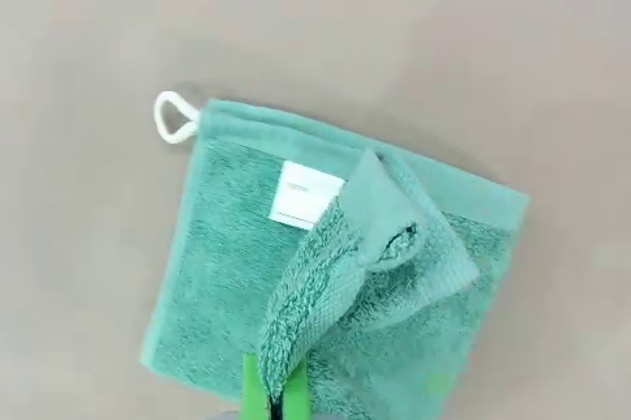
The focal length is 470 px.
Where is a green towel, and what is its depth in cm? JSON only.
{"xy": [343, 292], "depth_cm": 13.5}
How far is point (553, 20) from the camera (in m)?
0.21
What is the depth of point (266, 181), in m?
0.25
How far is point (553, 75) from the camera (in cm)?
21.6
